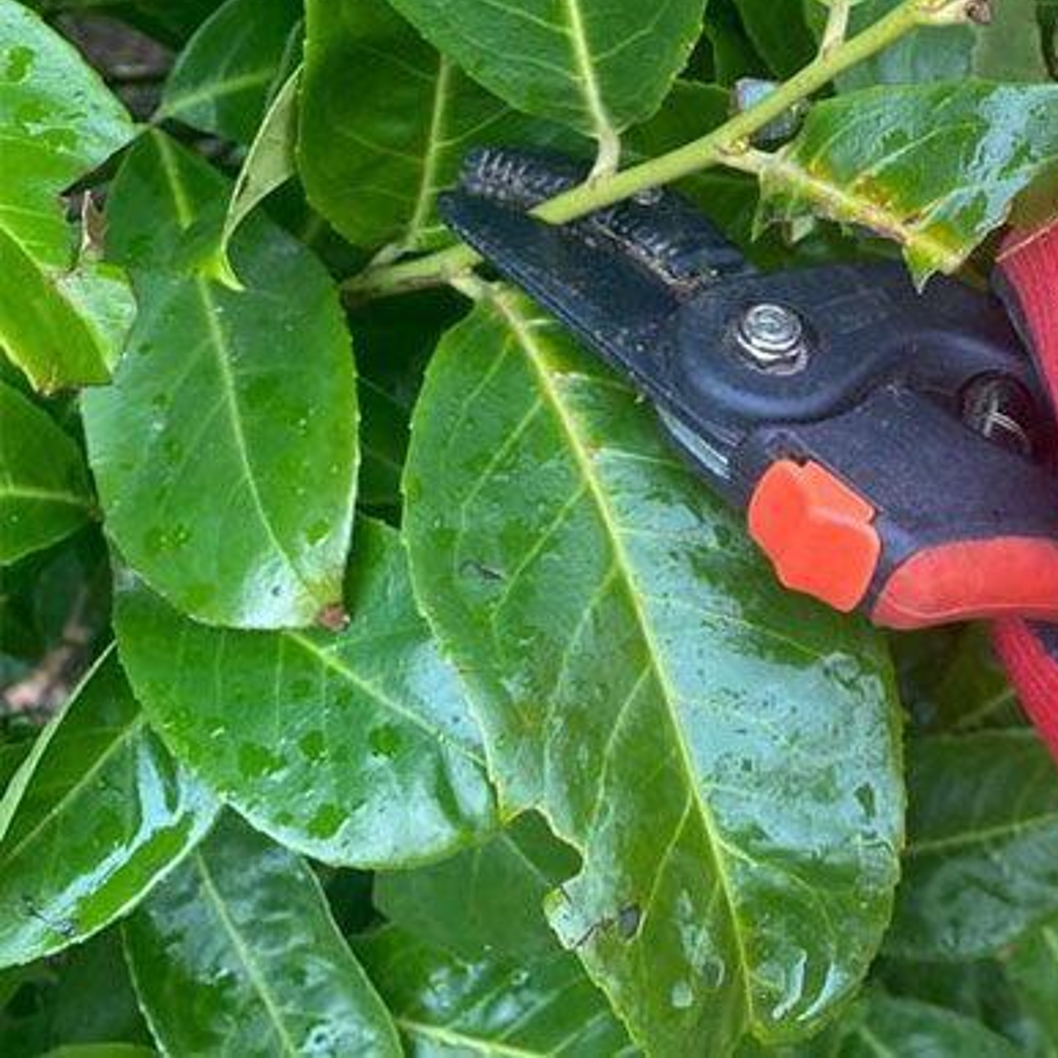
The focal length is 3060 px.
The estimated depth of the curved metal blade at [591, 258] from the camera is 54 cm.
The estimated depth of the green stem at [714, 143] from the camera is 52 cm.
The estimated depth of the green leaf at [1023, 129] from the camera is 49 cm.
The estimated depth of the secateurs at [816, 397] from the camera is 51 cm.
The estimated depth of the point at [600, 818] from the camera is 52 cm.
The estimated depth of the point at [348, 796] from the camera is 54 cm.
